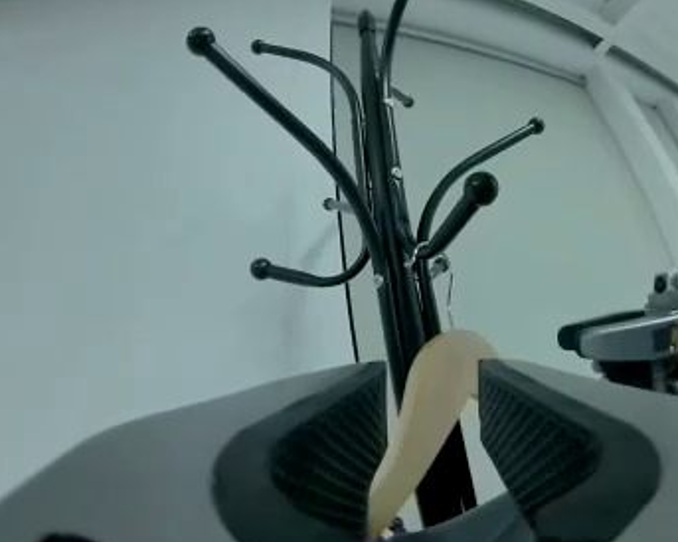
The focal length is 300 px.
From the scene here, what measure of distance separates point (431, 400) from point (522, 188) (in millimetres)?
1046

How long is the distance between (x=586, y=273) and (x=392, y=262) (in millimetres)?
1036

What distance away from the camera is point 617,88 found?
1038mm

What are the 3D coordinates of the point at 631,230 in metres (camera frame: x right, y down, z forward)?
(1.342, -0.140, 0.946)

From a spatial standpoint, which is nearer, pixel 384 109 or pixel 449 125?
pixel 384 109

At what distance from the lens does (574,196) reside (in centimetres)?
94.9

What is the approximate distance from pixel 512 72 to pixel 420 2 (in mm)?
617

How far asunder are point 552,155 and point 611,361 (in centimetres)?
121.5

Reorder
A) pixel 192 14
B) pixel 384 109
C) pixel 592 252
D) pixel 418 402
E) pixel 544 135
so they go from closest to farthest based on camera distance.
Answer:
pixel 418 402, pixel 384 109, pixel 192 14, pixel 592 252, pixel 544 135

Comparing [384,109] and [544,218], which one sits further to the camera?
[544,218]

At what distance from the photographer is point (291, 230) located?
585mm

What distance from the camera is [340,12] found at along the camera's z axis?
1.041 meters

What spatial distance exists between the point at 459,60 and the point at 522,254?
0.988m

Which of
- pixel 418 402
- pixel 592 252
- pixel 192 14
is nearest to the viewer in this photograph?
pixel 418 402

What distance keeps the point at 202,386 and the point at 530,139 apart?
137.2 centimetres

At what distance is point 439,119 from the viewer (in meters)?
0.970

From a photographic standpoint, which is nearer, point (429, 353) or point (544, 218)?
point (429, 353)

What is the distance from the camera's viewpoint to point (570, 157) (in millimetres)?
1017

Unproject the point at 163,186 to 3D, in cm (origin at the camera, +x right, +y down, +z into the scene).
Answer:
(-36.8, -15.6, 59.6)

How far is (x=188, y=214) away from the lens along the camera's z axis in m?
0.581

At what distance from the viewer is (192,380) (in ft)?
1.652

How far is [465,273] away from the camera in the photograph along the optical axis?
81.1 cm

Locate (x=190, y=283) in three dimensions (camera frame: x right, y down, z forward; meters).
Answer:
(-0.264, 0.027, 0.546)
